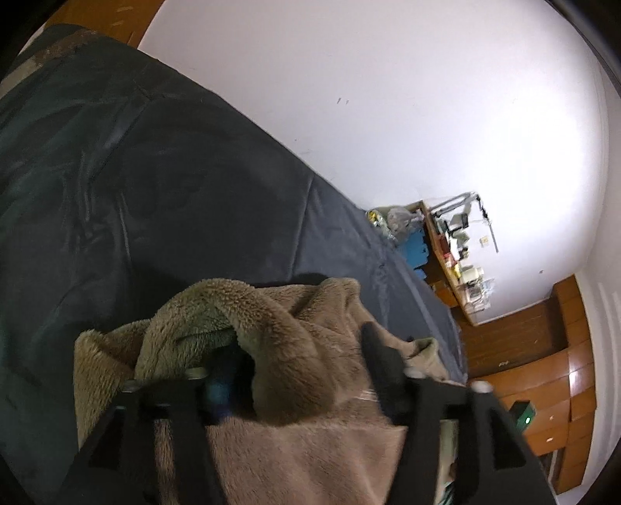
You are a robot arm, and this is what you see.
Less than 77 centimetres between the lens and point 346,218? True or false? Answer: true
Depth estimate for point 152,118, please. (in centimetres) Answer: It's roughly 12.7 centimetres from the lens.
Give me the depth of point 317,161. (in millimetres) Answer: Roughly 1374 millimetres from the viewpoint.
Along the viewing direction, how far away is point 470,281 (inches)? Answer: Approximately 75.0 inches.
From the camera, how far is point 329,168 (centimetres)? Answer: Close to 140.3 centimetres.
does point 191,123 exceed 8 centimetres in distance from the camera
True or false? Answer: true
